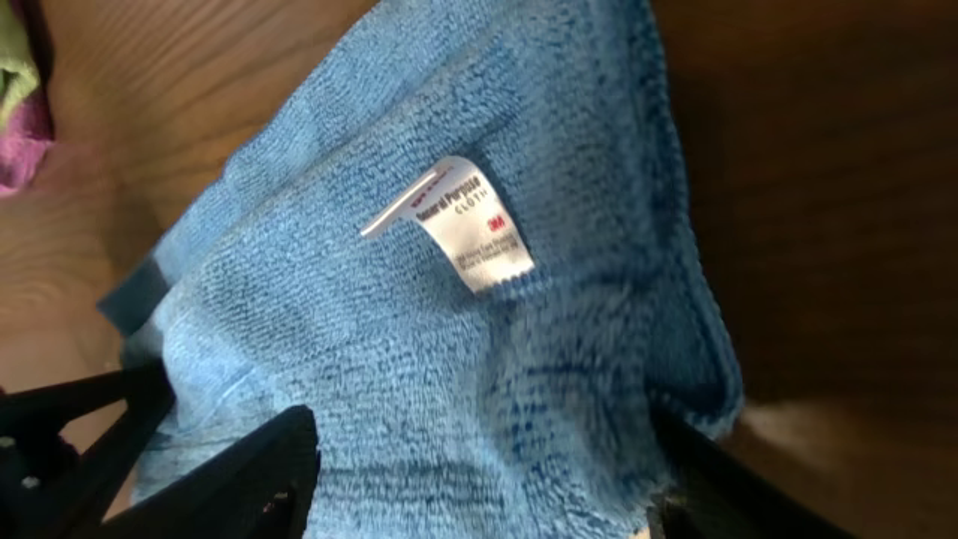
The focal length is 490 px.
Measure the sideways offset of the small white tag located at column 451, row 201 from the jaws. Give it in mm.
5 mm to the left
Estimate the distance between the camera and the cloth located at column 481, row 394. Give it in mm.
About 109 mm
how much further does the gripper need to advance to be level with the small white tag located at column 451, row 201
Give it in mm.
About 31 mm
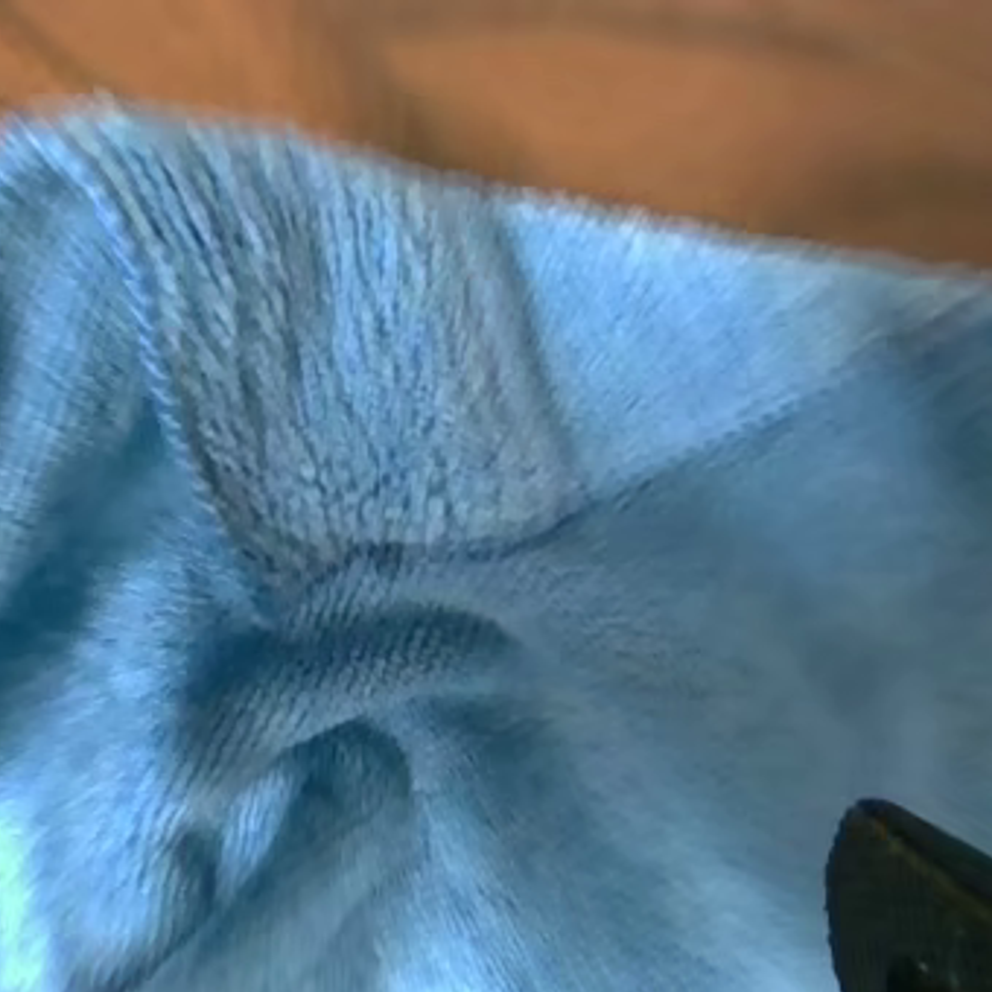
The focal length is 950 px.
Measure the sideways offset of the cloth located at column 474, row 538 from the jaws. Give it in mm.
18 mm to the right
Estimate the distance between the camera and the cloth located at column 474, row 538. Give it in mm.
About 161 mm
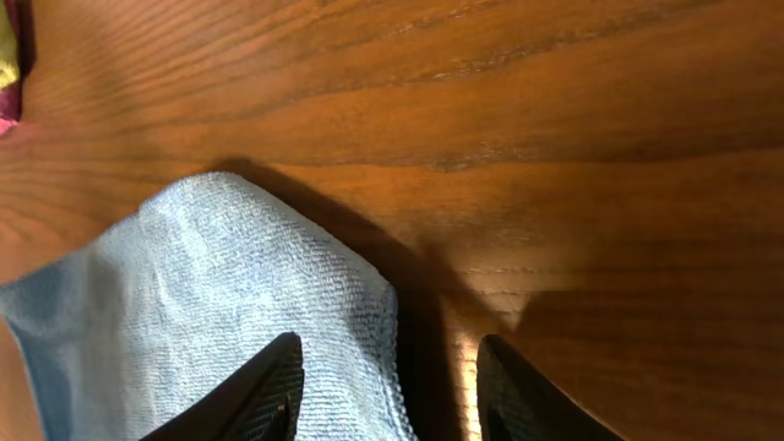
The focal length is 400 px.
Measure the sideways offset of the cloth located at column 140, row 319 from the jaws. Give it in mm.
126 mm to the left
Estimate the distance between the camera and the cloth located at column 140, row 319. Give it in mm.
About 199 mm
